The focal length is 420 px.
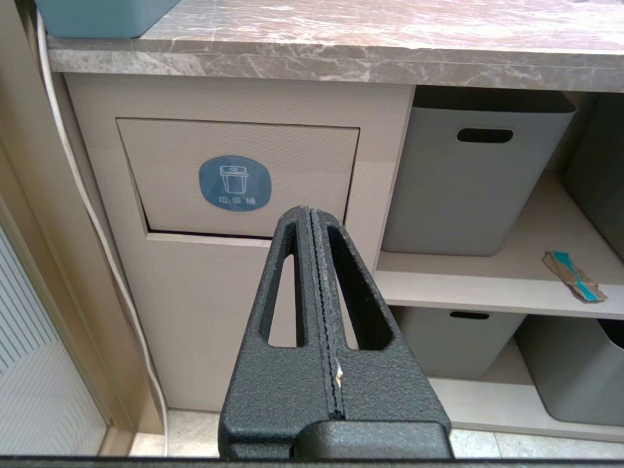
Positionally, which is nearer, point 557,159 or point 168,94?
point 168,94

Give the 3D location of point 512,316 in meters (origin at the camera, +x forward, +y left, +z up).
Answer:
(0.908, -0.410, -0.170)

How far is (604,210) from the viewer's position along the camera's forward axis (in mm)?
904

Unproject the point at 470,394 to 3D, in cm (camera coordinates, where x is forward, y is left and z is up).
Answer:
(107.8, -38.9, -39.7)

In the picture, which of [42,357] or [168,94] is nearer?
[168,94]

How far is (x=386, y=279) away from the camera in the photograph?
78.1cm

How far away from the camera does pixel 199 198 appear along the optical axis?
2.000 ft

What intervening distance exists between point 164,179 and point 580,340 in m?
0.891

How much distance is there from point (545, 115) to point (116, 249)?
67.1cm

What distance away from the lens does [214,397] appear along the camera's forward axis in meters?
0.970

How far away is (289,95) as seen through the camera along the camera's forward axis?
1.604 ft

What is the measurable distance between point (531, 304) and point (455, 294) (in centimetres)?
12.4

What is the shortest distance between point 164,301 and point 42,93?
1.378 ft

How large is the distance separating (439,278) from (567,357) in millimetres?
420

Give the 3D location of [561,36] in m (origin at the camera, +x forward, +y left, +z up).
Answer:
(0.473, -0.263, 0.209)

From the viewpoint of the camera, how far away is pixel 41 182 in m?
0.508

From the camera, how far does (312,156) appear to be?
553 millimetres

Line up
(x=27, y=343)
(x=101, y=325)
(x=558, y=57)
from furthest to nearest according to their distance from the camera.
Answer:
(x=101, y=325) > (x=27, y=343) > (x=558, y=57)

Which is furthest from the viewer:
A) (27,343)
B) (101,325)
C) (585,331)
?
(585,331)

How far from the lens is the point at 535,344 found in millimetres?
1100

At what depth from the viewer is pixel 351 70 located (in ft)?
1.439

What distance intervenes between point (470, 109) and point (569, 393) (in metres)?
0.714

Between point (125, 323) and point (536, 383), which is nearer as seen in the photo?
point (125, 323)
